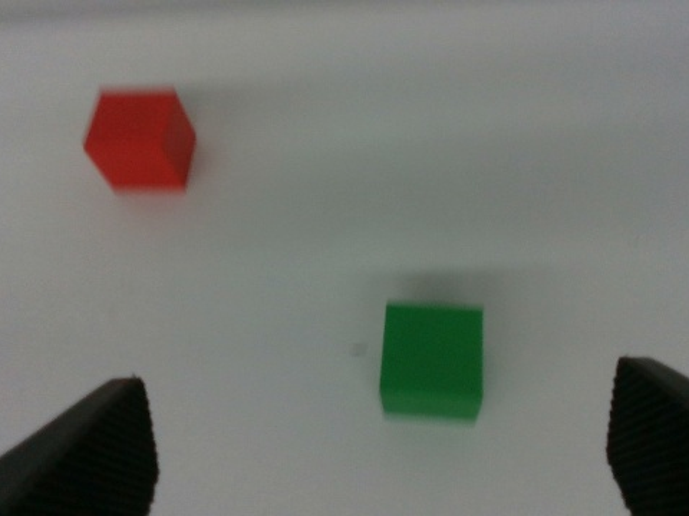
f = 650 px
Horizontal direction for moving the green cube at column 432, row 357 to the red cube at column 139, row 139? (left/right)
left
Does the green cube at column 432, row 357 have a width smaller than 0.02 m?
no
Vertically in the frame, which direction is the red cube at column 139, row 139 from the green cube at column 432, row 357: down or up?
up
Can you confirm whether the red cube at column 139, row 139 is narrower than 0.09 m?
yes
